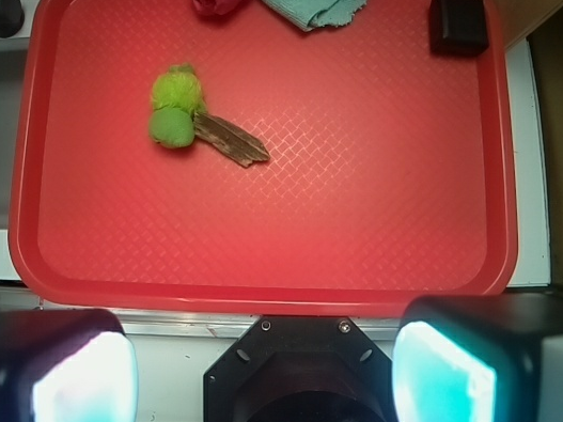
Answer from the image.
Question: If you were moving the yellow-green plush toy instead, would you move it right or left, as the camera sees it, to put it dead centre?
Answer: right

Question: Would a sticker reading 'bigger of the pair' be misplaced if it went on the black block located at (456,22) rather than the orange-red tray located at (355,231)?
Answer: yes

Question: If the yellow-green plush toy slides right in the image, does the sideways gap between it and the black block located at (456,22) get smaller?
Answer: yes

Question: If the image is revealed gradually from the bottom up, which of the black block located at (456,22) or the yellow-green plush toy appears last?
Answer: the black block

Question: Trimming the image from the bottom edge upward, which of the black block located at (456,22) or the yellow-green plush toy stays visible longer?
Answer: the black block

